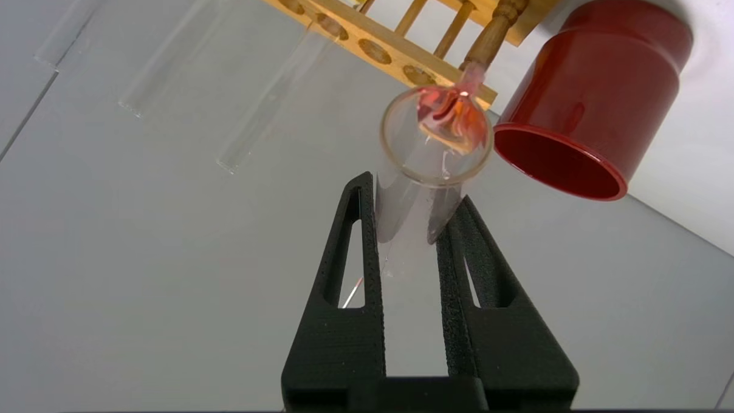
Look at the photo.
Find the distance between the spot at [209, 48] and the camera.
0.436 m.
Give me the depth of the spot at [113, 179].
0.445 m.
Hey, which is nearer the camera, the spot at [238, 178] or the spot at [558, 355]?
The spot at [558, 355].
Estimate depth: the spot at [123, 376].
0.450 m.
